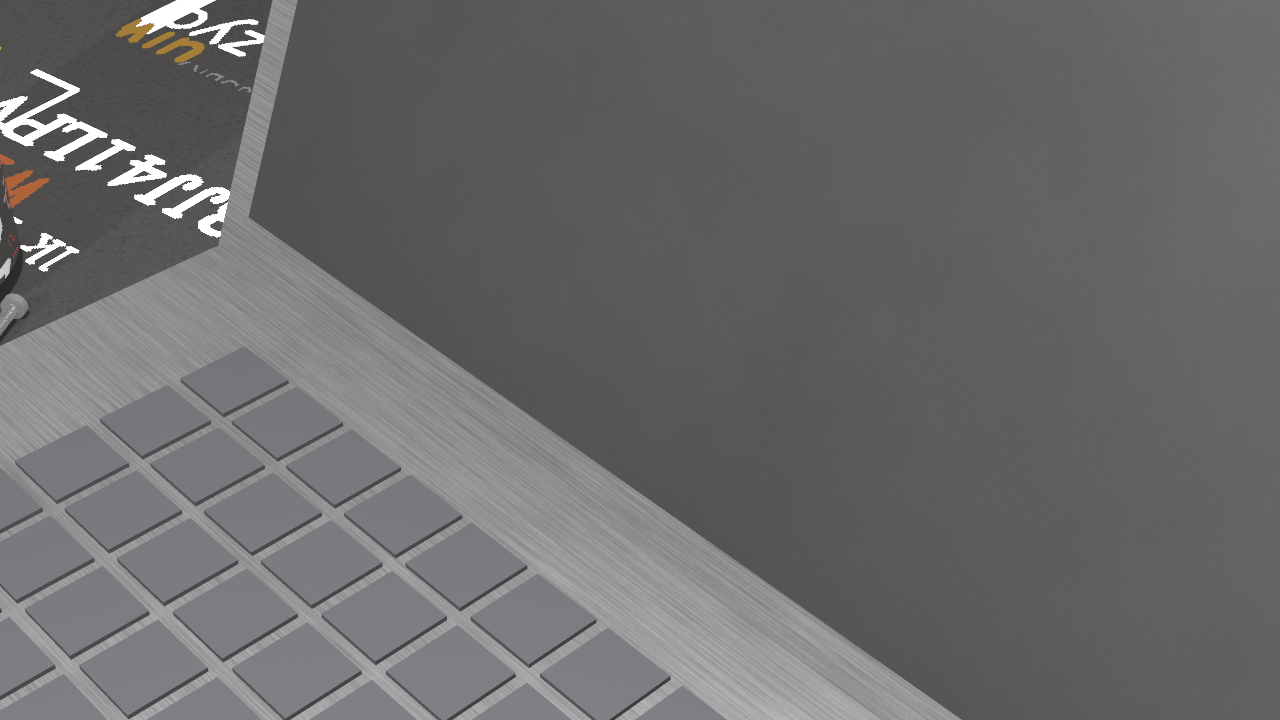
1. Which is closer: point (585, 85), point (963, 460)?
point (963, 460)
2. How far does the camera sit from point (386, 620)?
about 34.1 cm
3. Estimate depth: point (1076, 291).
about 29.1 cm
